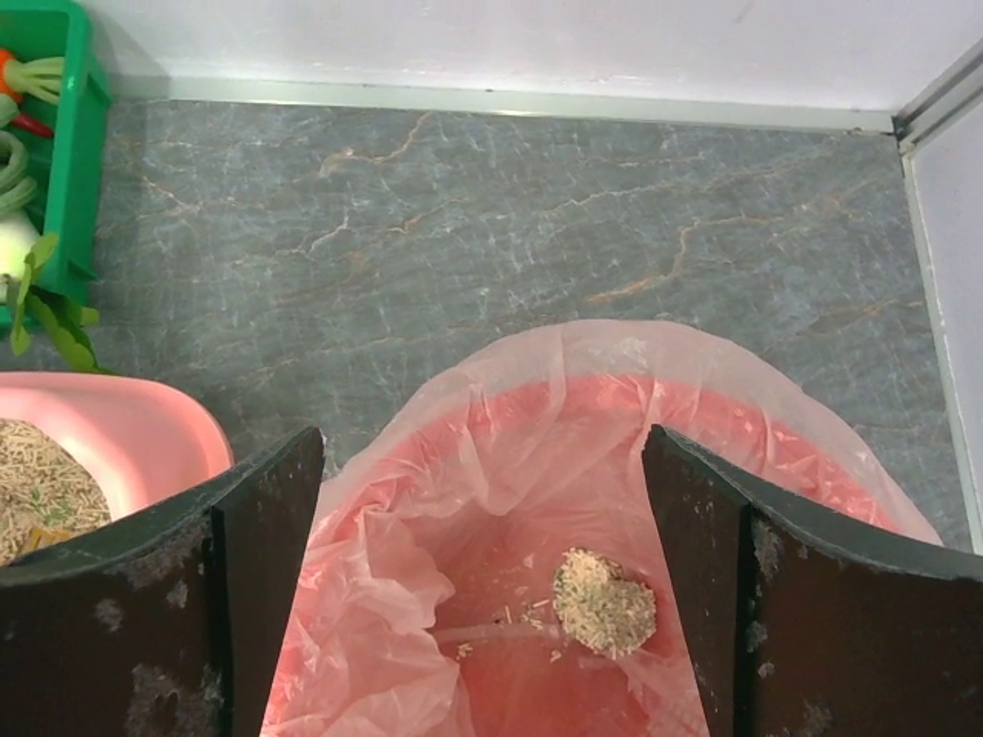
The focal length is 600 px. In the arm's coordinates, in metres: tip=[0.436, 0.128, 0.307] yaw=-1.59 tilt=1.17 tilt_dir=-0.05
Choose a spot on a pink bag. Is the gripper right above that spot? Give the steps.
Pink bag: pixel (507, 467)
Going straight down, the gripper lands at: (468, 475)
Gap right in the picture ≈ 0.016 m
Gap up in the picture ≈ 0.004 m
Picture right, in the arm's axes = (cos(yaw), sin(yaw)) = (cos(-1.59), sin(-1.59)) = (-0.019, -1.000)
Picture up, in the arm's axes = (-sin(yaw), cos(yaw)) = (1.000, -0.019)
Move = gap right · picture right + gap up · picture up = 0.016 · (-0.019, -1.000) + 0.004 · (1.000, -0.019) = (0.004, -0.016) m
Target = tip + move = (0.436, 0.128) + (0.004, -0.016) = (0.440, 0.112) m
Distance to move = √(0.004² + (-0.016)²) = 0.016 m
Lined up (within 0.02 m)? 0.016 < 0.02, so yes
